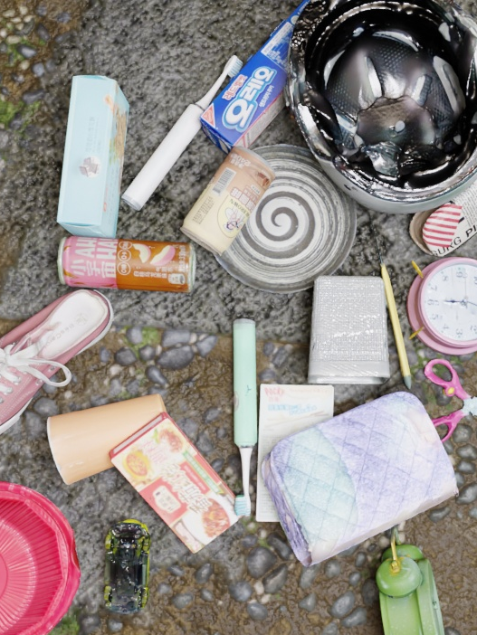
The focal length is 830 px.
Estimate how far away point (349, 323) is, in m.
0.897
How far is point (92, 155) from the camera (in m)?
0.926
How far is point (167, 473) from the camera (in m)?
0.900
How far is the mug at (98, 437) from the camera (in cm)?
92.4
